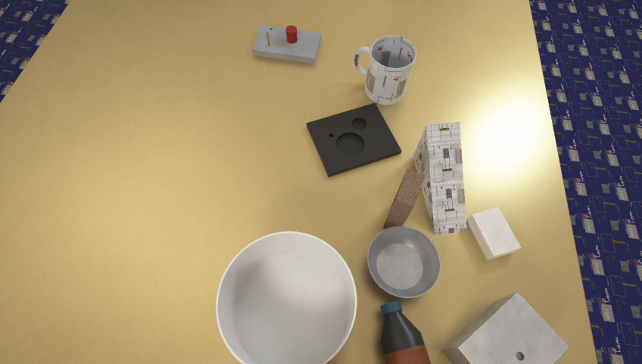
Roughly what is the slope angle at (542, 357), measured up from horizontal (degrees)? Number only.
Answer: 0
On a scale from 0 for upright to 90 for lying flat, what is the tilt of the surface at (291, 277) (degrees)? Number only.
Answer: 90
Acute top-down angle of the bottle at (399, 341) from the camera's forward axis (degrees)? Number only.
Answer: 13
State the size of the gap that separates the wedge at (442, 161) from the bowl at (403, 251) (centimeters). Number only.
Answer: 4.0
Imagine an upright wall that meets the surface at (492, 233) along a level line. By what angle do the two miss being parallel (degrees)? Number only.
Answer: 90
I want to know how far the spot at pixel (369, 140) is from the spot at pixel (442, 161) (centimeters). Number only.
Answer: 14.6
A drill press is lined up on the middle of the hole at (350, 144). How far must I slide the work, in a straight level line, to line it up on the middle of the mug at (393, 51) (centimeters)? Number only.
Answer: 16.4
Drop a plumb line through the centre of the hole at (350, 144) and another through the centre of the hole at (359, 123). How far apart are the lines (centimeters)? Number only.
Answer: 5.1
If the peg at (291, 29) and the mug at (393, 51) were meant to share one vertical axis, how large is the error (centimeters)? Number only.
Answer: 23.3
